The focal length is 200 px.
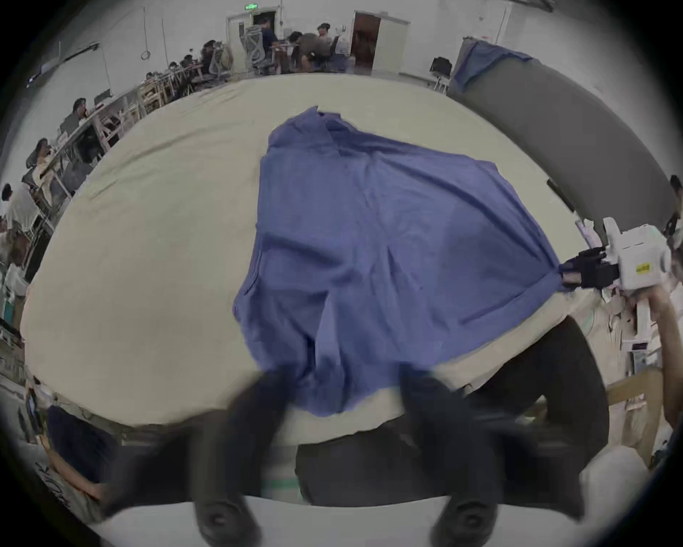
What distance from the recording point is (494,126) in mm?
714

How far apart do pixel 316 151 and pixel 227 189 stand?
163mm

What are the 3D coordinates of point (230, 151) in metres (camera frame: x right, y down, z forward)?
(-0.211, -0.231, 0.309)

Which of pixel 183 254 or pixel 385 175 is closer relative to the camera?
pixel 183 254

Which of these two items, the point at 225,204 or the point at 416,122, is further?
the point at 416,122

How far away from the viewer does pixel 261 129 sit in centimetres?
35.9

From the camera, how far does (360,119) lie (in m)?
0.42

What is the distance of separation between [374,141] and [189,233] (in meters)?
0.34

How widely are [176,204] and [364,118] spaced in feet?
1.52

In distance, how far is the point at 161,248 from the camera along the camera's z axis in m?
0.20

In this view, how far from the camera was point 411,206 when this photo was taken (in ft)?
0.83

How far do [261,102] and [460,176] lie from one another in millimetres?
610

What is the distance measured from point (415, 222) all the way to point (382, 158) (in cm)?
13.9

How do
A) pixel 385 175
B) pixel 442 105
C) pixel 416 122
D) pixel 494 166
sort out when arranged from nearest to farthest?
pixel 385 175 → pixel 494 166 → pixel 416 122 → pixel 442 105

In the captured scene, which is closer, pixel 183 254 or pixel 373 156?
pixel 183 254

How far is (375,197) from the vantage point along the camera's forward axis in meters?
0.27

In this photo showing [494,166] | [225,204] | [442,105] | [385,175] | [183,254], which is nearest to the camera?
[183,254]

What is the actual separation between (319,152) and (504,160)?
596mm

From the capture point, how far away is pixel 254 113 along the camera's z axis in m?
0.41

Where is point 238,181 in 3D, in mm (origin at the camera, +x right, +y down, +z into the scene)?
(-156, -140, 268)

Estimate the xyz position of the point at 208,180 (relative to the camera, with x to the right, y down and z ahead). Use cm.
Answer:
(-21.6, -15.2, 26.7)

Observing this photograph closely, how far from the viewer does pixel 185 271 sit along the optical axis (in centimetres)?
20.0

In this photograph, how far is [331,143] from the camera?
319 mm
